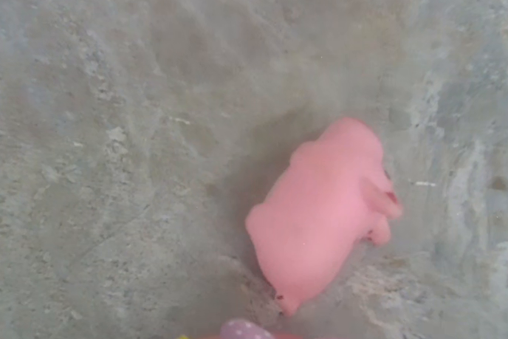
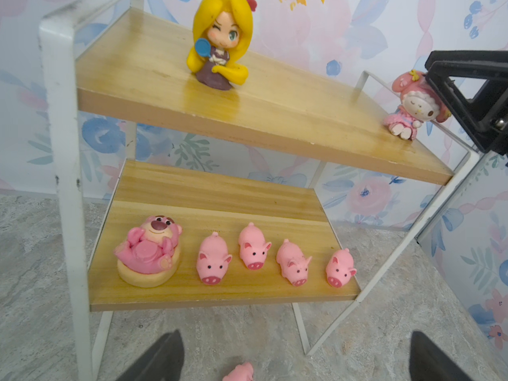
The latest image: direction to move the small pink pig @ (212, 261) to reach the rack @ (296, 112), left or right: right
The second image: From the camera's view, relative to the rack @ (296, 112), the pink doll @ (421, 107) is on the right.
